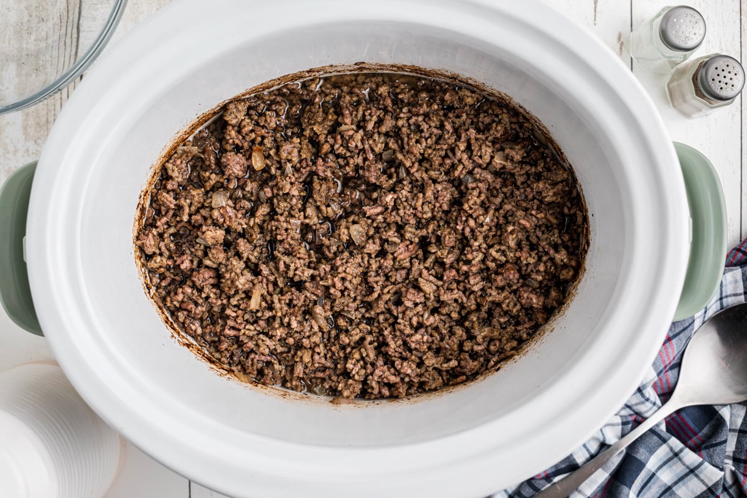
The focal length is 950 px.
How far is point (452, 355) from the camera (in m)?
0.635
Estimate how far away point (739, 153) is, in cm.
70.5
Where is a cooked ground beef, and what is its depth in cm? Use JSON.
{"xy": [363, 233], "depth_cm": 62.6}
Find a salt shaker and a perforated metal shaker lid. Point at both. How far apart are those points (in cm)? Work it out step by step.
Salt shaker: at (668, 38), depth ≈ 65.5 cm
Perforated metal shaker lid: at (682, 28), depth ≈ 65.9 cm
Gap across the image ≈ 1.3 cm
Depth gap = 65.9 - 65.5 = 0.4 cm
Distance = √(gap across the image² + depth gap²) = √(1.3² + 0.4²) = 1.4 cm
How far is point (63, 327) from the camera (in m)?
0.561
